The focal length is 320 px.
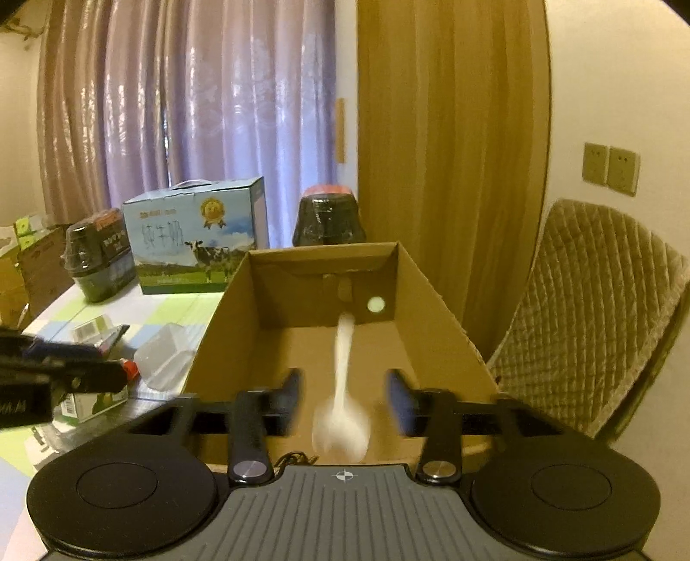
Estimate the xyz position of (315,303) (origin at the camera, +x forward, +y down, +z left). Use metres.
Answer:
(0.467, 0.006, 0.041)

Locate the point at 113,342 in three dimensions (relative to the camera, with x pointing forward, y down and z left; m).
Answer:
(0.383, 0.063, 0.336)

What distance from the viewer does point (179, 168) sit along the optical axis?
4.270ft

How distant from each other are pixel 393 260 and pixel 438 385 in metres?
0.199

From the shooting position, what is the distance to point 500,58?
1.757 ft

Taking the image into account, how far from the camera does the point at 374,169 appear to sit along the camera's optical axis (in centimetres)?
66.1

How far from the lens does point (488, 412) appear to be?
0.082 metres

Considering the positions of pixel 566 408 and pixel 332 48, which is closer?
pixel 566 408

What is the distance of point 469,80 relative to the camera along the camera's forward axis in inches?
22.35

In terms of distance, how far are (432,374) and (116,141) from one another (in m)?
1.752

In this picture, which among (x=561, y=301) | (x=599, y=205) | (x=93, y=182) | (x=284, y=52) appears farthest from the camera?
(x=93, y=182)

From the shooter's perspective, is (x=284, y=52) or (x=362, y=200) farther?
(x=284, y=52)

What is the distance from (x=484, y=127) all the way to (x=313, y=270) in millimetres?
545

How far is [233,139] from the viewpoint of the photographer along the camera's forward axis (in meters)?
1.302

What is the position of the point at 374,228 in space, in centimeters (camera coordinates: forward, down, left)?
(72.6, -16.1, -7.1)

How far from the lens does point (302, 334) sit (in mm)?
471

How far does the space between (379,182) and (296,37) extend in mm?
1032

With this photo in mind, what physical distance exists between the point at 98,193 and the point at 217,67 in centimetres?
87.7

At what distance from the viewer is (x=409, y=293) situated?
399 millimetres

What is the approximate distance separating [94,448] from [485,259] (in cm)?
85.9

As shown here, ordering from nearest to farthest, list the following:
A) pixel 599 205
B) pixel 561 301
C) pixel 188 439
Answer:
pixel 188 439 < pixel 599 205 < pixel 561 301

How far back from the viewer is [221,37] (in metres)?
1.058
